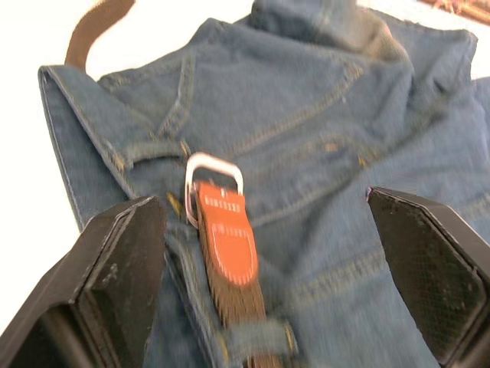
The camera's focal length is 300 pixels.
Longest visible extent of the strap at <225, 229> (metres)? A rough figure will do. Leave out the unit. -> 0.07
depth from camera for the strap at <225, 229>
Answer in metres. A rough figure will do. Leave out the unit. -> 0.16
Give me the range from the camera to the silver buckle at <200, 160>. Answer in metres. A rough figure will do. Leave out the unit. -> 0.21
